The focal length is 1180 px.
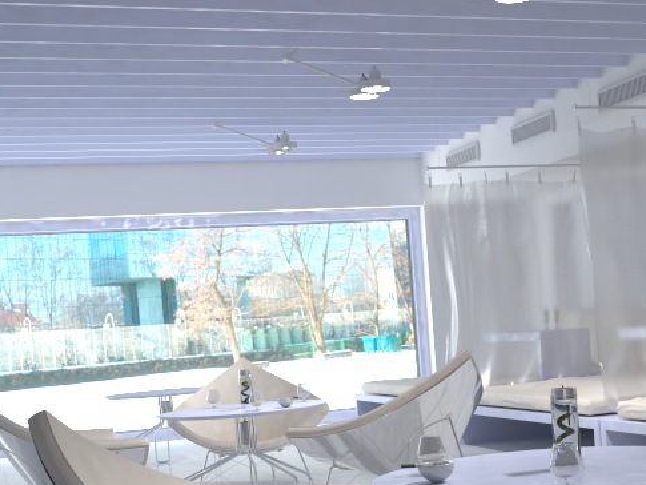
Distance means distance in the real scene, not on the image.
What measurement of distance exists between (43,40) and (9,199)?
4242 mm

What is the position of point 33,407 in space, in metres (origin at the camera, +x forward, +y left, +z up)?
(11.95, 2.83, -1.63)

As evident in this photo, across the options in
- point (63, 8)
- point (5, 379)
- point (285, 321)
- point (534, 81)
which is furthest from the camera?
point (285, 321)

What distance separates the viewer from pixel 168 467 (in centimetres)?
842

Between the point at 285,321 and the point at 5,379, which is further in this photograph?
the point at 285,321

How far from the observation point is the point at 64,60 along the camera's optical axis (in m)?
7.05

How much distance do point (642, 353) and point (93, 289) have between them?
7.18 m

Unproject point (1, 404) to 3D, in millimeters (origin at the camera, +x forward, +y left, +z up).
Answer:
(11871, 3113, -1593)

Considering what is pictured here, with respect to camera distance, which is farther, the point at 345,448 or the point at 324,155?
the point at 324,155

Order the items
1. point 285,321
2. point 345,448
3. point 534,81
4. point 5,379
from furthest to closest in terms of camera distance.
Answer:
point 285,321, point 5,379, point 534,81, point 345,448

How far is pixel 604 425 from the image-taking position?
6.10 meters

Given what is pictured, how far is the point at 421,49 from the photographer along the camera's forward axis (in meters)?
6.92

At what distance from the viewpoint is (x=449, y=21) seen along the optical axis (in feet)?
21.6

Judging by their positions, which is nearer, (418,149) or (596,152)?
(596,152)

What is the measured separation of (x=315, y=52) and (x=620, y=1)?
187cm

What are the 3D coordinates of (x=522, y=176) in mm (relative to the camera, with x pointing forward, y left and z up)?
(9529, -1615, 537)

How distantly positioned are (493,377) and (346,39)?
282 centimetres

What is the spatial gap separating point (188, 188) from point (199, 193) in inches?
4.0

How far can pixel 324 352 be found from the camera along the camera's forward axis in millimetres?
12797

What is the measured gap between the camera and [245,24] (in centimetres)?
626

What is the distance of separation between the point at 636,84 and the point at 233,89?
2630 millimetres

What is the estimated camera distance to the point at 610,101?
7.86 m

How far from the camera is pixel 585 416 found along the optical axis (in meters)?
6.38
